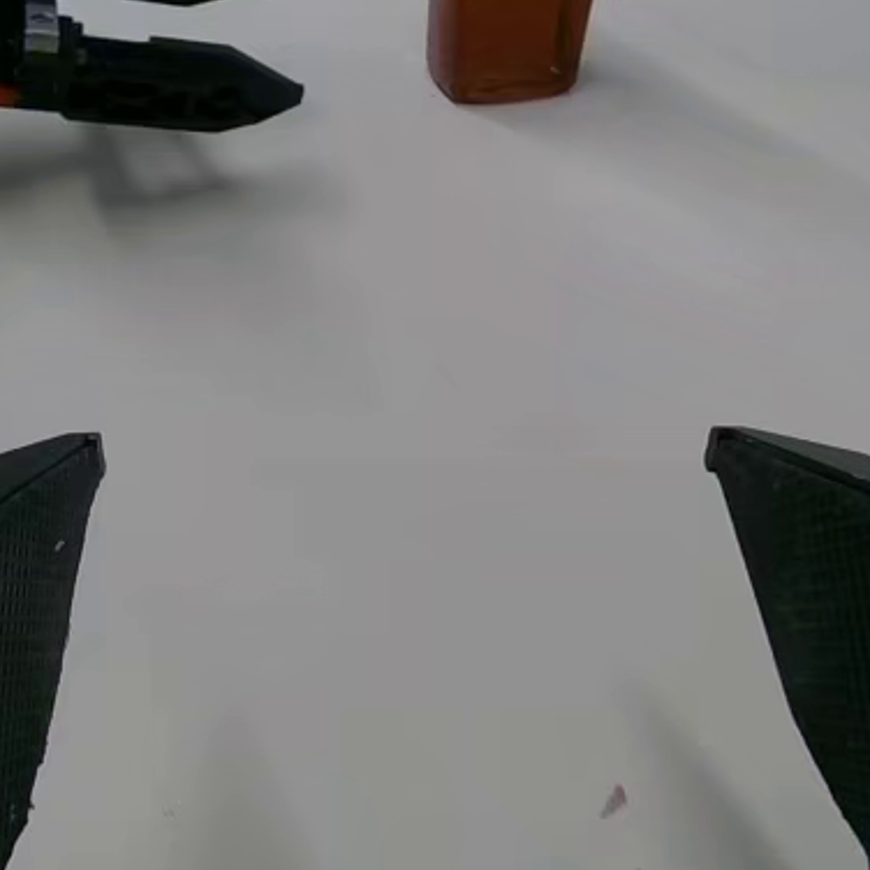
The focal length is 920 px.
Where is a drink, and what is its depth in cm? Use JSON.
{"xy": [510, 5], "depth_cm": 32.7}
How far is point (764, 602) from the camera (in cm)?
9.2
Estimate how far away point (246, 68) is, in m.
0.295
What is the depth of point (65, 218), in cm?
29.4
